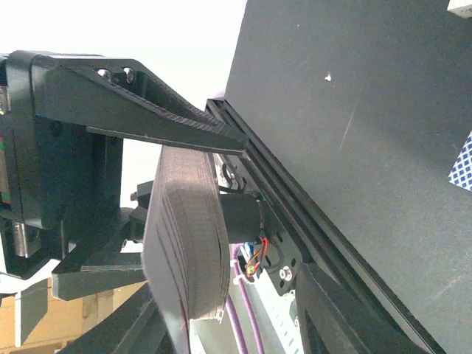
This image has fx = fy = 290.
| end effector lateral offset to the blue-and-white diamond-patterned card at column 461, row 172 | right: 13.2 centimetres |
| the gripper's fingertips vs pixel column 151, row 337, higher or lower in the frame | higher |
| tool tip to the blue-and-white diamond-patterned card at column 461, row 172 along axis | 8.6 centimetres |
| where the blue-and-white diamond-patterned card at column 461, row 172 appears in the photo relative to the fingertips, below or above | above |
